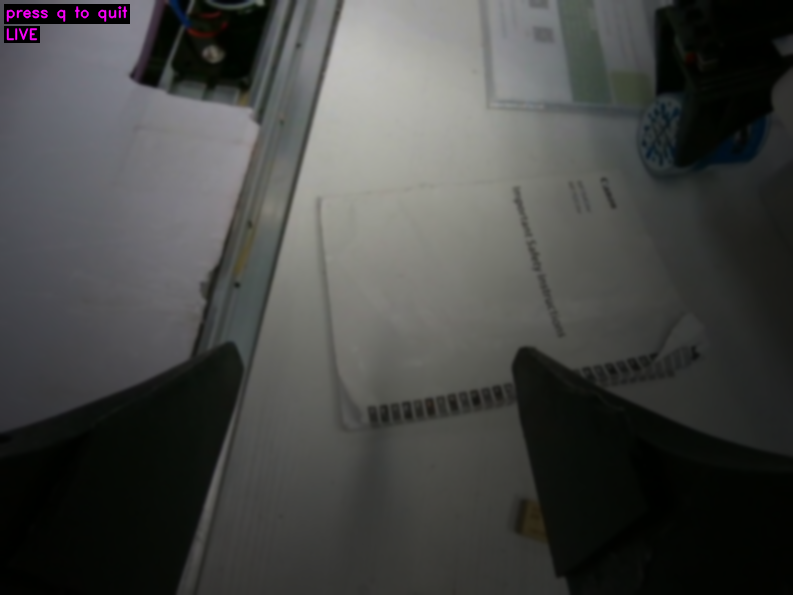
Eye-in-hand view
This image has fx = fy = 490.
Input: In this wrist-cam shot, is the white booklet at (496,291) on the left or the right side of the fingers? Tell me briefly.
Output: Right, judging by the image.
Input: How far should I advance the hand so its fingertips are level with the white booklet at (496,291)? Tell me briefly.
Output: Still 15.6 cm.
